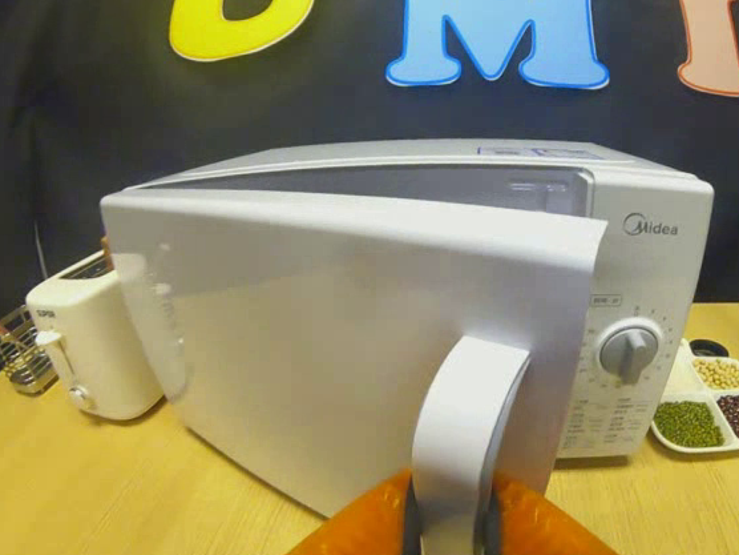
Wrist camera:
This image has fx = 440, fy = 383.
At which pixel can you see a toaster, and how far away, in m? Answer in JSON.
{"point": [91, 341], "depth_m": 0.340}
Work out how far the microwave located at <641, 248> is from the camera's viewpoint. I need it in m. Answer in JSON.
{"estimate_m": 0.186}
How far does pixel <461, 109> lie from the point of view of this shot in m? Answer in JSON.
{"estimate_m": 0.589}
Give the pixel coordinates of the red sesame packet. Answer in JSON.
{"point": null}
